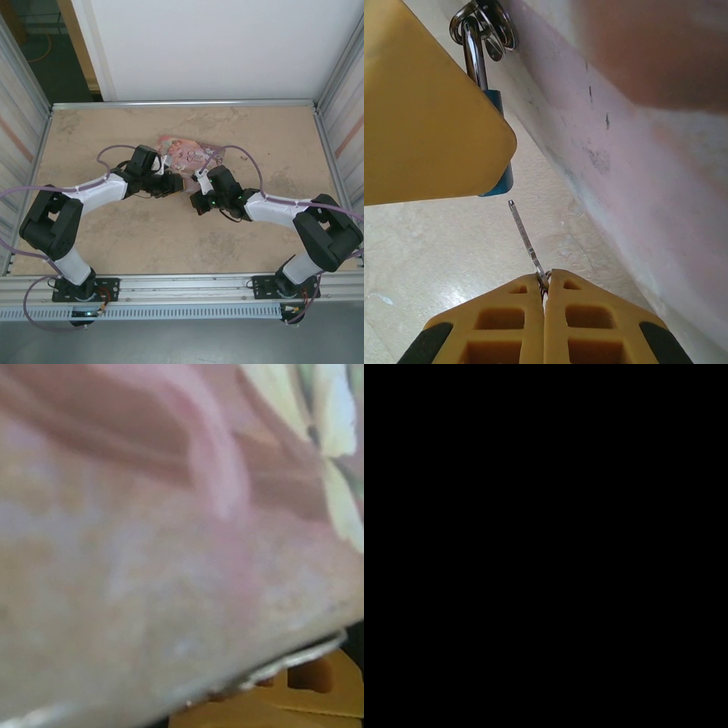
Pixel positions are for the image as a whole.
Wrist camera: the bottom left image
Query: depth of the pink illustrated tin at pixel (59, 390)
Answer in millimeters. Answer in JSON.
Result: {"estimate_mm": 52}
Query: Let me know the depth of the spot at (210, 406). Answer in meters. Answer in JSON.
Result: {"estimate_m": 0.069}
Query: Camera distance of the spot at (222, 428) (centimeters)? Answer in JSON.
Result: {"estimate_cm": 7.1}
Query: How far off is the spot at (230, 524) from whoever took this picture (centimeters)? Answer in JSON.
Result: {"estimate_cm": 7.0}
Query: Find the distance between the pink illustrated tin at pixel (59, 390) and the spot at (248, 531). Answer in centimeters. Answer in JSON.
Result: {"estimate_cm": 3.3}
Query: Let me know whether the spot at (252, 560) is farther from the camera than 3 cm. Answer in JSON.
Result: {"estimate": true}
